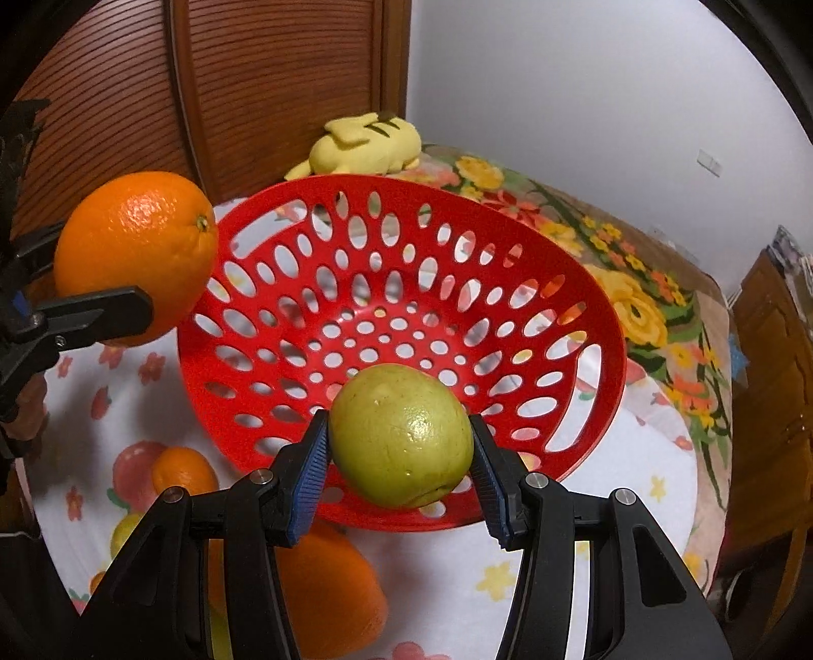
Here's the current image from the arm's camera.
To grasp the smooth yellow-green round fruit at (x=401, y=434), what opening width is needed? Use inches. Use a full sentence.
To fit around the smooth yellow-green round fruit at (x=401, y=434), the fingers should spread 1.8 in.
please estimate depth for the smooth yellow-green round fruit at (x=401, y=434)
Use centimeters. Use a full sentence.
The distance between the lens and the smooth yellow-green round fruit at (x=401, y=434) is 8.7 cm.
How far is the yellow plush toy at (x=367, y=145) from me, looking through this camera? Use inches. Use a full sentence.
The yellow plush toy at (x=367, y=145) has a depth from the camera of 32.0 in.
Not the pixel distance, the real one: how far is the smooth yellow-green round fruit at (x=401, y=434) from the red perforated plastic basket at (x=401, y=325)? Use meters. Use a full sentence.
Measured point to point, the smooth yellow-green round fruit at (x=401, y=434) and the red perforated plastic basket at (x=401, y=325) are 0.175 m apart.
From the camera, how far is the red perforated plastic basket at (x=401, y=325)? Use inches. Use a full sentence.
The z-distance from the camera to the red perforated plastic basket at (x=401, y=325) is 10.2 in.
